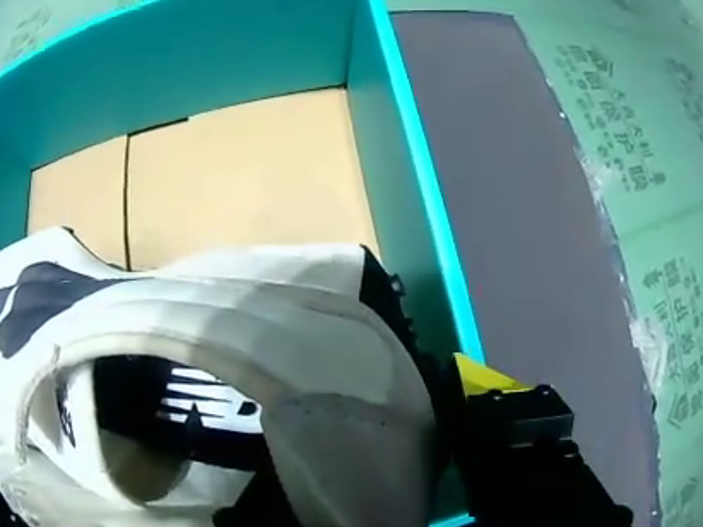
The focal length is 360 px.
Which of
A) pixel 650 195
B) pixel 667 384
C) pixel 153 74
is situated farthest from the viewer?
pixel 650 195

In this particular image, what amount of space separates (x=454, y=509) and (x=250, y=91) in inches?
12.31

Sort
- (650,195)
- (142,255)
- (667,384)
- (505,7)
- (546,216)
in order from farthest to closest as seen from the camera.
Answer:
(505,7), (650,195), (667,384), (546,216), (142,255)

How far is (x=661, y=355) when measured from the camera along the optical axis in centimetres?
100.3

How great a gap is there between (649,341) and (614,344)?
115.4cm

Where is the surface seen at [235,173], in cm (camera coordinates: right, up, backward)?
(-9.6, 6.9, -27.8)

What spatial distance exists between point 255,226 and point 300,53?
0.135 metres

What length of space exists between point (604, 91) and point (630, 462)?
5.263ft

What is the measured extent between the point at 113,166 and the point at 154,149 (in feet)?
0.152

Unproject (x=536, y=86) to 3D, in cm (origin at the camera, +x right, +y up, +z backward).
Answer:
(18.9, 18.6, -31.2)

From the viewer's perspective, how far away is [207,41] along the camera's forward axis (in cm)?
20.1

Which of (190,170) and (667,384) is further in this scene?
(667,384)

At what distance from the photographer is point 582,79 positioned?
1.200 metres

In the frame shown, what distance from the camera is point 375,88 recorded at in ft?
0.603

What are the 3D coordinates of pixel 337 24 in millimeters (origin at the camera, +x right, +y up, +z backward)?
(-17, 164, -214)

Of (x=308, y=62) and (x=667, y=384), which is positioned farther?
(x=667, y=384)

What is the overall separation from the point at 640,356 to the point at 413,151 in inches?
54.96

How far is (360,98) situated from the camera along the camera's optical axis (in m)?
0.232

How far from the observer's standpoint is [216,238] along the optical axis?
271mm

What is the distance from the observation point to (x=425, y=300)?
0.170 meters

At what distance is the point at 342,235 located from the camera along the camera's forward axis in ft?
0.903

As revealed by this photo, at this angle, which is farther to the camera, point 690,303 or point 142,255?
point 690,303

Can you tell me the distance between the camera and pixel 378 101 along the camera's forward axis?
0.593ft
